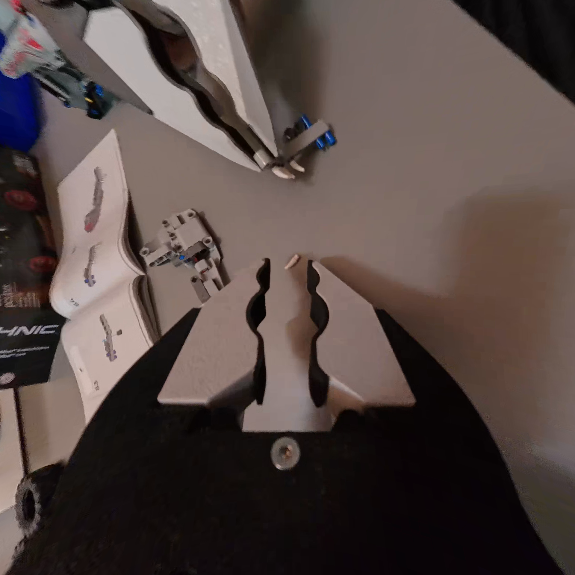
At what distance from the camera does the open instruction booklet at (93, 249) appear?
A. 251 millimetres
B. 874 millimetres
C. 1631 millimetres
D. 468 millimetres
A

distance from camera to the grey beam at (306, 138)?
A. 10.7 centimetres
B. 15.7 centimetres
B

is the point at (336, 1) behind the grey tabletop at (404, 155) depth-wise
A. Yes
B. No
A

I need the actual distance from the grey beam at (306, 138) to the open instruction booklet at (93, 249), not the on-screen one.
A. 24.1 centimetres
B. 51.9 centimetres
A

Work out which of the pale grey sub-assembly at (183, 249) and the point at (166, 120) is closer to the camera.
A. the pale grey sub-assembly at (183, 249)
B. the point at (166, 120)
B

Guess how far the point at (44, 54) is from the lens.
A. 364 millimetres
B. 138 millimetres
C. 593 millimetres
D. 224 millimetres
D

